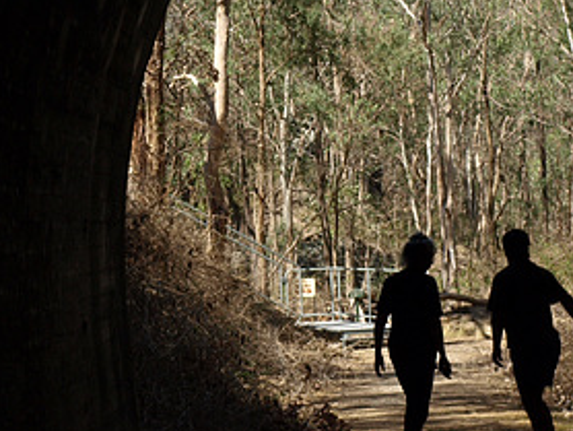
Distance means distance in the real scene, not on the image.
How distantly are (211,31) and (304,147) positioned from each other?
36.9ft

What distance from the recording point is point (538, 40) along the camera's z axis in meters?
48.8

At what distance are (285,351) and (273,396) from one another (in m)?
5.11

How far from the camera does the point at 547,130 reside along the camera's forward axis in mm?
60396

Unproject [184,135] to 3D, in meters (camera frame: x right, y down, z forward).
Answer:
(-2.98, -2.35, 37.35)

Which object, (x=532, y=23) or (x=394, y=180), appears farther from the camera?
(x=394, y=180)

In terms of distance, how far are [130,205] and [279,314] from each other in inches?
372

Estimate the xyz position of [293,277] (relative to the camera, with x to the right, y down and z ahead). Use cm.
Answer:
(19, 159, 3285)

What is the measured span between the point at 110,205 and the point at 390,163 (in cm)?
5284

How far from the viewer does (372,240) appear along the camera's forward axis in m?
59.6

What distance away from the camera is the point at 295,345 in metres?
23.4

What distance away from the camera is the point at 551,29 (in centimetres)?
4725

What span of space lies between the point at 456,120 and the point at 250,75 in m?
11.8

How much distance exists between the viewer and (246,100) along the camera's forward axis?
151ft

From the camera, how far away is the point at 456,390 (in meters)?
22.0

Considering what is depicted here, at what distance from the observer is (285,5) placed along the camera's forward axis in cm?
3828

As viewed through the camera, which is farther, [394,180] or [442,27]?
[394,180]

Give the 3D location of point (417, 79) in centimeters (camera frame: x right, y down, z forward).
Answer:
(523, -544, 5061)

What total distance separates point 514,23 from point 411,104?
219 inches

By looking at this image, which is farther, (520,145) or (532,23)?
(520,145)

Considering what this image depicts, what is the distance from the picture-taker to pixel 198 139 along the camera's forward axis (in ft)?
131
